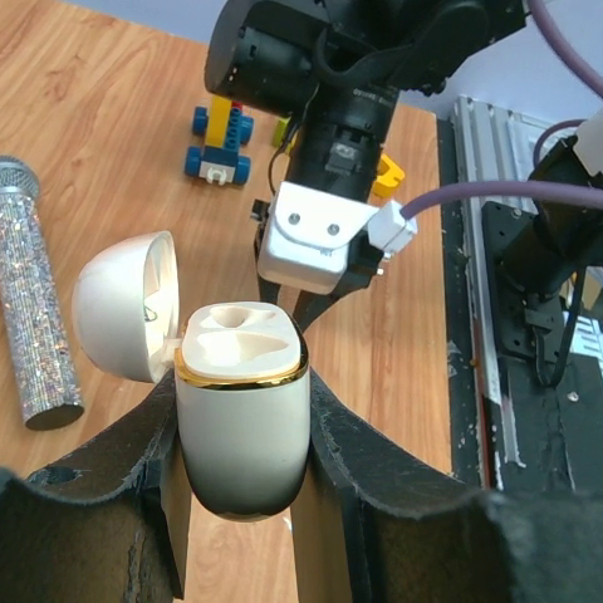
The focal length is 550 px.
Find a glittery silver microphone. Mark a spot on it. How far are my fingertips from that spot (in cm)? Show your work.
Where the fingertips would meet: at (244, 370), depth ≈ 14.9 cm
Glittery silver microphone: at (5, 185), depth ≈ 42.2 cm
Forward = object depth - fingertip depth = 42.2 - 14.9 = 27.3 cm
Right of the fingertips ≈ -18.9 cm
Down from the fingertips ≈ -11.2 cm
Distance = sqrt(forward^2 + right^2 + down^2) = sqrt(27.3^2 + (-18.9)^2 + (-11.2)^2) = 35.0 cm
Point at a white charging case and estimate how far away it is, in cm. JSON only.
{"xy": [238, 358], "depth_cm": 8.4}
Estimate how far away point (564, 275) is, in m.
0.501
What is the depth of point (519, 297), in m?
0.524
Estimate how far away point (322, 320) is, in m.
0.468
